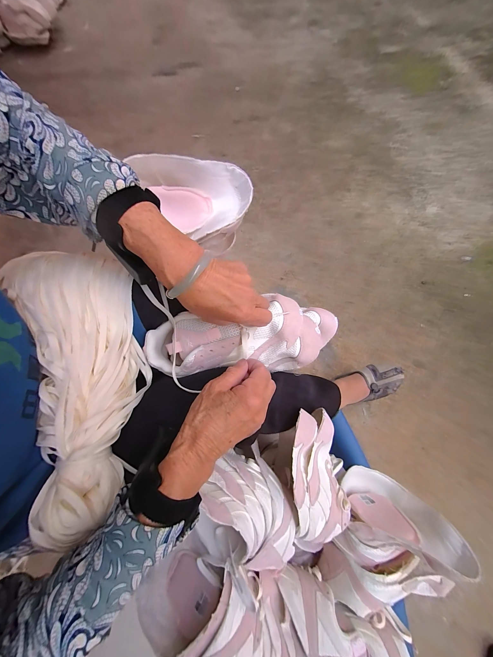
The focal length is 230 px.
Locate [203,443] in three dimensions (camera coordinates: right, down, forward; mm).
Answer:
(-41, 110, 212)

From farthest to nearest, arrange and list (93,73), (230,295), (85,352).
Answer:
1. (93,73)
2. (85,352)
3. (230,295)

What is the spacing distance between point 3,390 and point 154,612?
1.464 feet

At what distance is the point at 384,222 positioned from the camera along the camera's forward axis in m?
0.88

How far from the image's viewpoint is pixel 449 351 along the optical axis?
0.72 metres

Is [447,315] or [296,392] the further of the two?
[447,315]

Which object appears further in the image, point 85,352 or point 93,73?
point 93,73

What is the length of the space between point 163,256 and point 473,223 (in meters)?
1.16

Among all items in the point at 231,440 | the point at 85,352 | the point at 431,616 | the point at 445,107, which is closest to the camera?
the point at 231,440

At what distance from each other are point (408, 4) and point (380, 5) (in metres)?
0.14

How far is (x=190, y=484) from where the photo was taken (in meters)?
0.20

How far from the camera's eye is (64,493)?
22.0cm

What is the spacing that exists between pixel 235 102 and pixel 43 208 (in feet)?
4.04

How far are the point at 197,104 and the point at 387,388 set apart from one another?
143.7cm

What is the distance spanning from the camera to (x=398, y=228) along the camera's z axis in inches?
34.40

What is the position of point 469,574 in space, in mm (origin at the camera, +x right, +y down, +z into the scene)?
(292, 325, 292)

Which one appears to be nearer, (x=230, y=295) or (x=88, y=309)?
(x=230, y=295)

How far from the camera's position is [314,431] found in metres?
0.37

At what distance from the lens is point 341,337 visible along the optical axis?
738 millimetres

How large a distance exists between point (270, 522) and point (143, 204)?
0.45 meters

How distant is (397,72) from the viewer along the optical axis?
1.11m

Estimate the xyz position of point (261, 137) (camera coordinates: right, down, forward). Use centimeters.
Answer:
(6.3, -79.9, 102.0)

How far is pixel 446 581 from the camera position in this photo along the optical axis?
0.39 m
